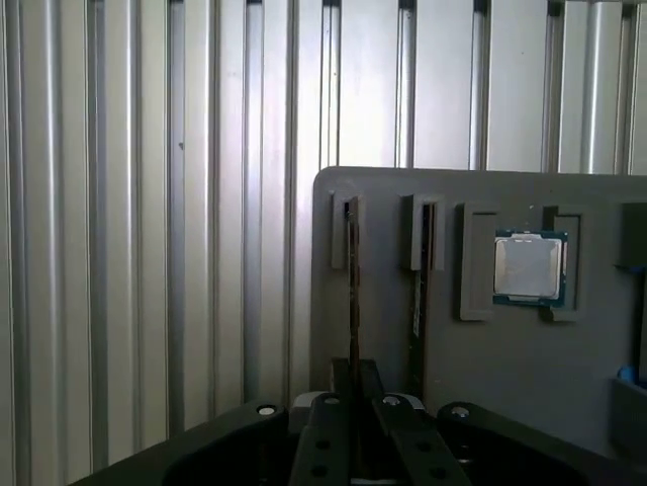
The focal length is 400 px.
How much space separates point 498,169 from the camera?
8.15 inches

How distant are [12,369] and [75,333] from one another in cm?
3.7

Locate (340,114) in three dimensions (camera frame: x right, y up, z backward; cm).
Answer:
(0.8, 6.8, -20.4)

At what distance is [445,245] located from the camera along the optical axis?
7.86 inches

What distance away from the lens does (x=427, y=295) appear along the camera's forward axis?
17.9cm

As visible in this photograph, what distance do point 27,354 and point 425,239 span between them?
20.8 centimetres

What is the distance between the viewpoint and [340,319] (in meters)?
0.201

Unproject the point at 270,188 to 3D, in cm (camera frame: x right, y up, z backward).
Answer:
(-2.8, 3.0, -20.4)

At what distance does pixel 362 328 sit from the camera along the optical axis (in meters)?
0.201

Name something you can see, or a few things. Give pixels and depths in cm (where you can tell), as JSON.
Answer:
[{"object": "ram", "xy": [352, 273]}, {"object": "gray holder", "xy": [387, 323], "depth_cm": 20.2}]

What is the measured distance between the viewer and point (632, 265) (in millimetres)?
197

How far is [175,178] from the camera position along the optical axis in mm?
203

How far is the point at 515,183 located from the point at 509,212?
1.5cm

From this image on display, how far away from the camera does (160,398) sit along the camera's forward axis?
20.6 cm

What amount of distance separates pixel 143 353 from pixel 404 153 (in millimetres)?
170
